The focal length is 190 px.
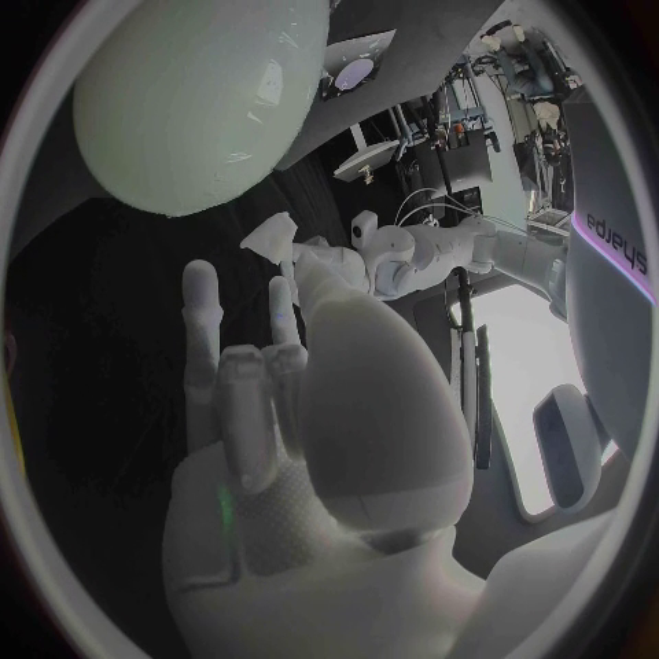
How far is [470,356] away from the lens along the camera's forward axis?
0.484m

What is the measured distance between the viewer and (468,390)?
451 mm

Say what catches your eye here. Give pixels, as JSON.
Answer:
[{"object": "pale oval balloon", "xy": [206, 96]}]

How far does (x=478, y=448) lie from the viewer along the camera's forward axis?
374mm

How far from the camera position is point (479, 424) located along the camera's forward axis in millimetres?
396

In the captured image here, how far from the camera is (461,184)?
2.926 ft

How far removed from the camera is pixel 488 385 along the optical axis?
41.1 cm

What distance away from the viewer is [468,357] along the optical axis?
19.10 inches
